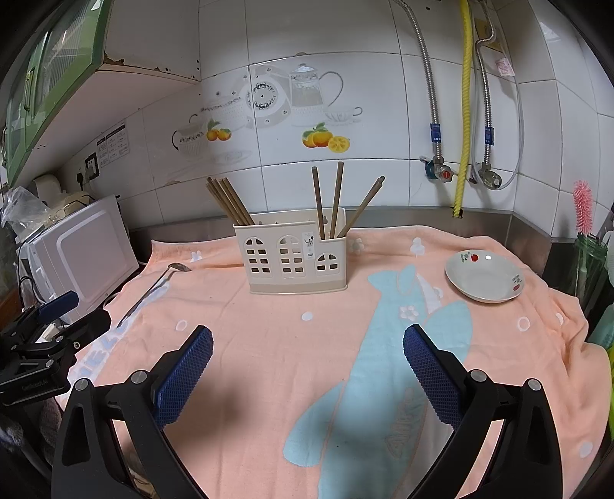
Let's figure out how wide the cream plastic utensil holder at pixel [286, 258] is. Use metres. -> 0.186 metres
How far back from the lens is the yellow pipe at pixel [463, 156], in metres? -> 0.396 metres
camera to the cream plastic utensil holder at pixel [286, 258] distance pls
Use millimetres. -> 410 millimetres
